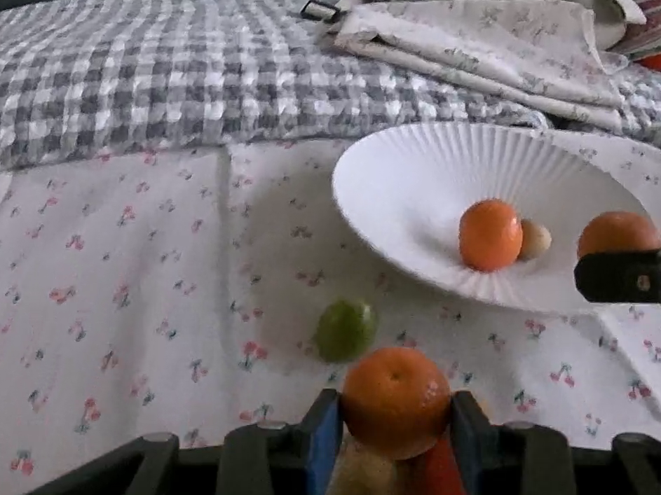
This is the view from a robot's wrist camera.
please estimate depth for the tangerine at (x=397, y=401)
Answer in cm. 14.2 cm, roughly.
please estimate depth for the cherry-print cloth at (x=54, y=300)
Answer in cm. 25.7 cm, roughly.
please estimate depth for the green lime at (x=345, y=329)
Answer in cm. 24.6 cm, roughly.
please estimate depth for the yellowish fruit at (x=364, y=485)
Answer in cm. 18.5 cm, roughly.
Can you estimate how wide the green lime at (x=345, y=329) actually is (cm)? Just about 2.9 cm.
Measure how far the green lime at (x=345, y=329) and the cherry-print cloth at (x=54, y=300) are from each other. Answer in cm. 17.5 cm or so.
